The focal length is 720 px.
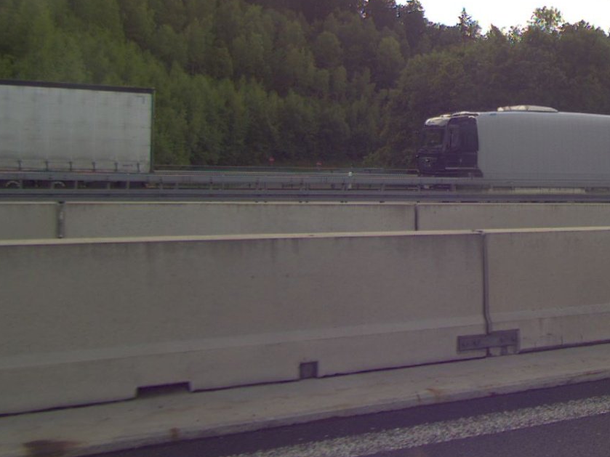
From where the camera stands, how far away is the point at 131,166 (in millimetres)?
22569

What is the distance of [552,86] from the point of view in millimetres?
51417

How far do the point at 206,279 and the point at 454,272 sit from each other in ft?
5.90

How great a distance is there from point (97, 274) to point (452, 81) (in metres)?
50.4

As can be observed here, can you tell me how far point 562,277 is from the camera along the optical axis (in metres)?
5.62

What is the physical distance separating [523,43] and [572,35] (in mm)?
4189

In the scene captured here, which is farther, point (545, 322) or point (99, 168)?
point (99, 168)

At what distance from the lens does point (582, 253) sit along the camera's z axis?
5.68 meters

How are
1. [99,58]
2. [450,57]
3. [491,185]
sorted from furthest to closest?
[99,58] > [450,57] > [491,185]

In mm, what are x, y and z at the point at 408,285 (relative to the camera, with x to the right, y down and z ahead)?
(759, 403, 5227)

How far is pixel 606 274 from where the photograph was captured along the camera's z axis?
5765 mm

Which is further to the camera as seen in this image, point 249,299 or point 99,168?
point 99,168

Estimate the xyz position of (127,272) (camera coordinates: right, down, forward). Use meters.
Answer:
(-1.04, 0.24, 4.76)

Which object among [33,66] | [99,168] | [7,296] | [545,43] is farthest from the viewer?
[545,43]

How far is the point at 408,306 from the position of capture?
5274 millimetres

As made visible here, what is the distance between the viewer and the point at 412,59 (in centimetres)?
6528

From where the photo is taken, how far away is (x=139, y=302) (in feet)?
15.7

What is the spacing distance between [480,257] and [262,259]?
5.47ft

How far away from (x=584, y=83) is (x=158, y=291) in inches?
1994

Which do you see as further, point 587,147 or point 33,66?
point 33,66

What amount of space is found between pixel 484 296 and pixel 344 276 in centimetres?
115

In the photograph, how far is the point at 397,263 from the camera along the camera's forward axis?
5.22 metres

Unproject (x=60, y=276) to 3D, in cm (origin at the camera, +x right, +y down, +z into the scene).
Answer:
(-137, 26, 462)
